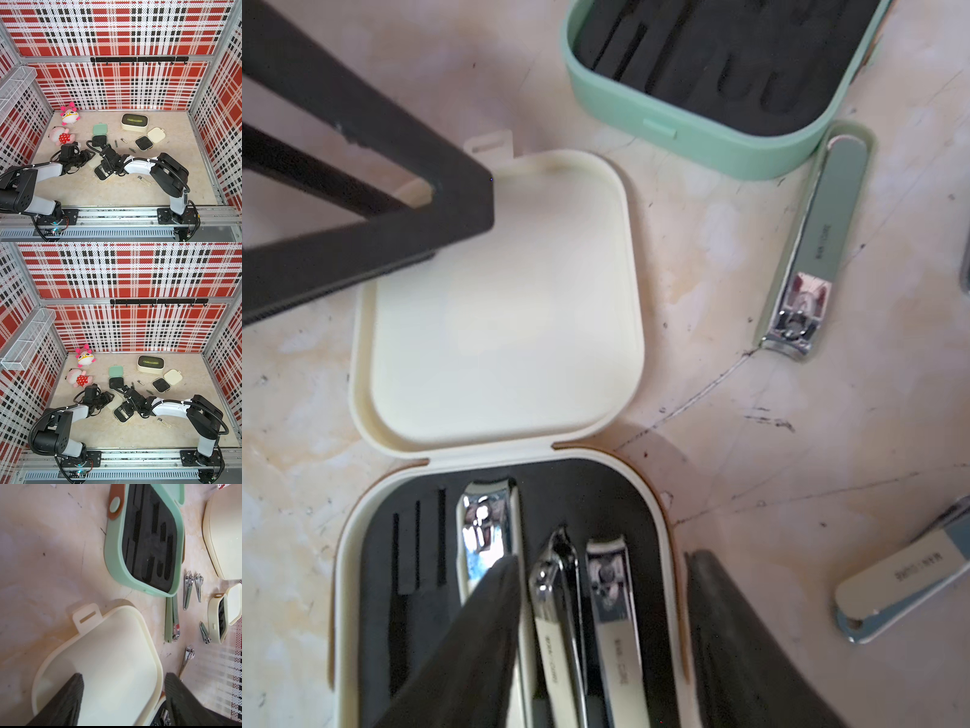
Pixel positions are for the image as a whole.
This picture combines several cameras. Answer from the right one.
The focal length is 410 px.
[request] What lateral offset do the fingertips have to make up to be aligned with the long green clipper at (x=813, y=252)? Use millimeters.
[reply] From here, 73mm to the right.
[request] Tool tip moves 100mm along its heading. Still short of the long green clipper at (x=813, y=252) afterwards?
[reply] No.
